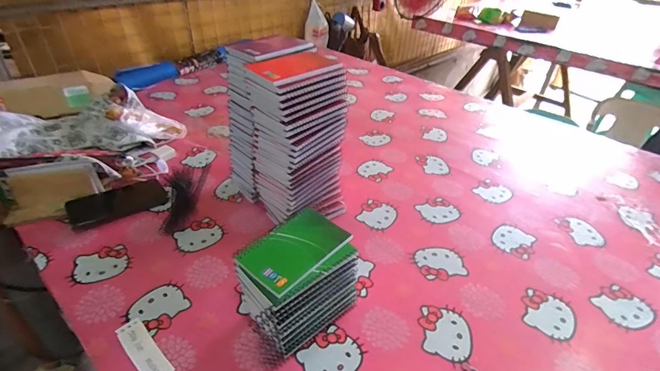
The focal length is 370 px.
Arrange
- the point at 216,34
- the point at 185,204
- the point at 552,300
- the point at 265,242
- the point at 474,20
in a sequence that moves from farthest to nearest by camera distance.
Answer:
1. the point at 474,20
2. the point at 216,34
3. the point at 185,204
4. the point at 552,300
5. the point at 265,242

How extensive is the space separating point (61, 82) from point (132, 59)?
410 mm

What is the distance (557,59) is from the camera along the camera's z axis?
1.863 meters

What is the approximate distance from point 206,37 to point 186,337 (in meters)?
1.226

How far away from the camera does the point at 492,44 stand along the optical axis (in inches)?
79.48

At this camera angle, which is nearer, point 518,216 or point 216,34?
point 518,216

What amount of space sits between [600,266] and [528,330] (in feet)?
0.729

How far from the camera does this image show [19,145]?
2.547 feet

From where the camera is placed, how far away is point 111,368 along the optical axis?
1.537 ft

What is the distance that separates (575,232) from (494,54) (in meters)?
1.698

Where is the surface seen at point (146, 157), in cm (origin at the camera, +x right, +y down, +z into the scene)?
(-41.4, -6.3, 83.7)

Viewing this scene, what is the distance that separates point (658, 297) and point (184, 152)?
947 millimetres

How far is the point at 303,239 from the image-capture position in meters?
0.479

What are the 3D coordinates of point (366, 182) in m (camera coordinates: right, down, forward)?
(0.079, -0.007, 0.806)

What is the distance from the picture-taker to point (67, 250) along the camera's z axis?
609 millimetres

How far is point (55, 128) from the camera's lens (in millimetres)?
849

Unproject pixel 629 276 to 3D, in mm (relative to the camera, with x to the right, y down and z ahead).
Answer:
(503, 153, 622)

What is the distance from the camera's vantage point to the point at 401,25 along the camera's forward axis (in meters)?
2.193

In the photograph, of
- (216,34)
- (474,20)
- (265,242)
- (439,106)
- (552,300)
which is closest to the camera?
(265,242)

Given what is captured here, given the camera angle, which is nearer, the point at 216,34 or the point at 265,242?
the point at 265,242

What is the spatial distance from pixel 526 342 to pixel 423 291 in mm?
151

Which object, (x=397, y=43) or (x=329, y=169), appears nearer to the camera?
(x=329, y=169)

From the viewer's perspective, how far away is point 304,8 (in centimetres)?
168.1
